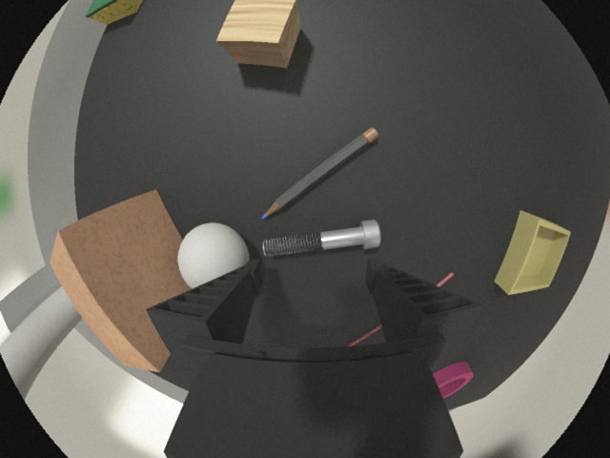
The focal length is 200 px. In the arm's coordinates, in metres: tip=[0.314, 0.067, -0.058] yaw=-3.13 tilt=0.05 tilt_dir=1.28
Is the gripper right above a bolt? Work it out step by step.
Bolt: pixel (327, 239)
Where the gripper would land: (313, 253)
Gap right in the image ≈ 0.008 m
Gap up in the image ≈ 0.017 m
Image right, in the arm's axes = (cos(yaw), sin(yaw)) = (cos(-3.13), sin(-3.13)) = (-1.000, -0.012)
Image up, in the arm's axes = (-sin(yaw), cos(yaw)) = (0.012, -1.000)
Move = gap right * image right + gap up * image up = 0.008 * (-1.000, -0.012) + 0.017 * (0.012, -1.000) = (-0.008, -0.017) m
Target = tip + move = (0.314, 0.067) + (-0.008, -0.017) = (0.306, 0.050) m
Length of the move = sqrt((-0.008)^2 + (-0.017)^2) = 0.019 m
Lined up (within 0.02 m)? 0.019 < 0.02, so yes
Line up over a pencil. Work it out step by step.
Pencil: pixel (323, 170)
Where the gripper would land: (313, 253)
Gap right in the image ≈ 0.007 m
Gap up in the image ≈ 0.059 m
Image right, in the arm's axes = (cos(yaw), sin(yaw)) = (cos(-3.13), sin(-3.13)) = (-1.000, -0.012)
Image up, in the arm's axes = (-sin(yaw), cos(yaw)) = (0.012, -1.000)
Move = gap right * image right + gap up * image up = 0.007 * (-1.000, -0.012) + 0.059 * (0.012, -1.000) = (-0.006, -0.059) m
Target = tip + move = (0.314, 0.067) + (-0.006, -0.059) = (0.308, 0.008) m
Length of the move = sqrt((-0.006)^2 + (-0.059)^2) = 0.059 m
Lined up before moving (within 0.02 m)? 0.059 >= 0.02, so no
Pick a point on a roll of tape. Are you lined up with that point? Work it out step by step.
Roll of tape: pixel (451, 375)
Where the gripper would land: (313, 253)
Gap right in the image ≈ 0.209 m
Gap up in the image ≈ -0.212 m
Image right, in the arm's axes = (cos(yaw), sin(yaw)) = (cos(-3.13), sin(-3.13)) = (-1.000, -0.012)
Image up, in the arm's axes = (-sin(yaw), cos(yaw)) = (0.012, -1.000)
Move = gap right * image right + gap up * image up = 0.209 * (-1.000, -0.012) + (-0.212) * (0.012, -1.000) = (-0.212, 0.209) m
Target = tip + move = (0.314, 0.067) + (-0.212, 0.209) = (0.102, 0.276) m
Length of the move = sqrt((-0.212)^2 + 0.209^2) = 0.298 m
Lined up (within 0.02 m)? 0.298 >= 0.02, so no
